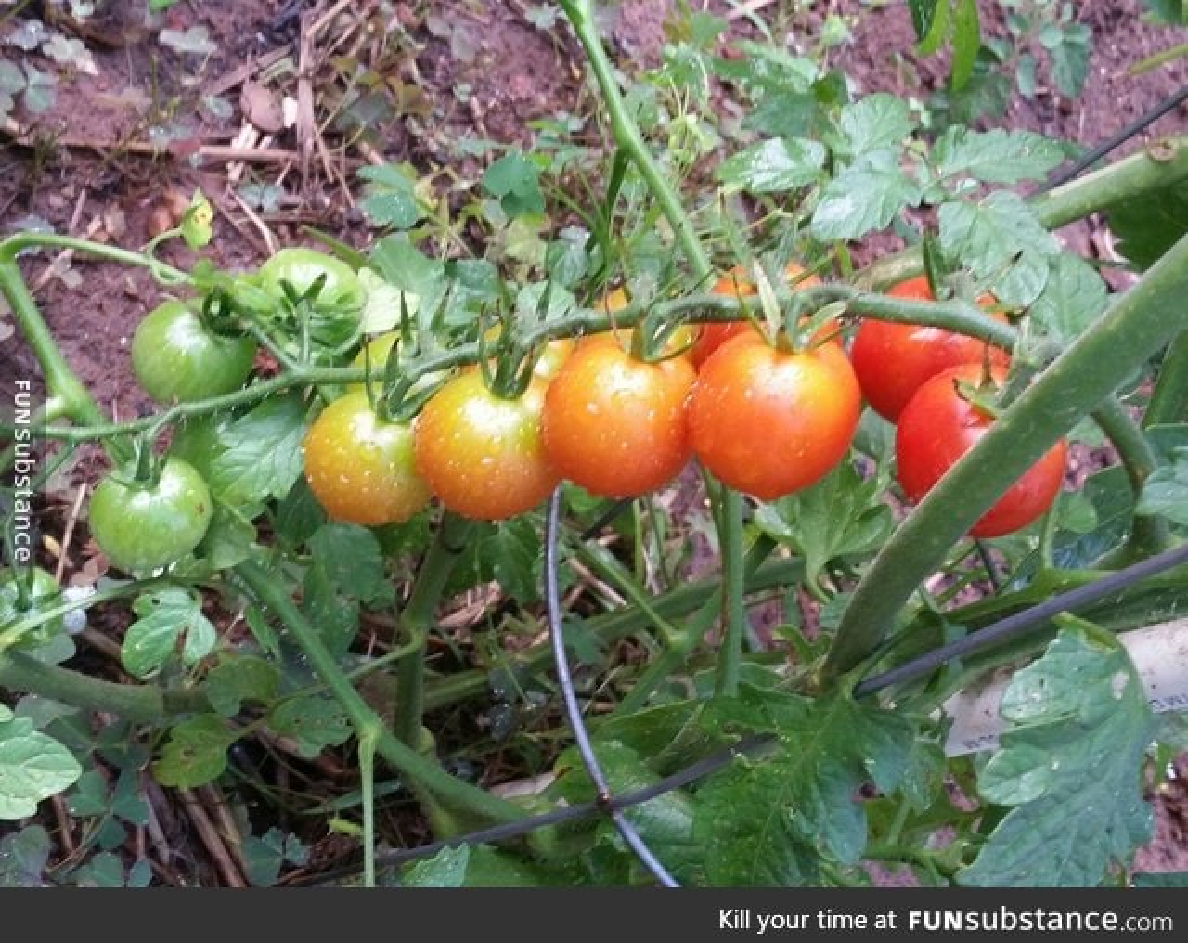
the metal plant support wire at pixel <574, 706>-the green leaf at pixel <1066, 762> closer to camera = The green leaf
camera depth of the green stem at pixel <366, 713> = 430 millimetres
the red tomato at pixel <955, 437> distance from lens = 345 millimetres
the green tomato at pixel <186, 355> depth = 382 millimetres
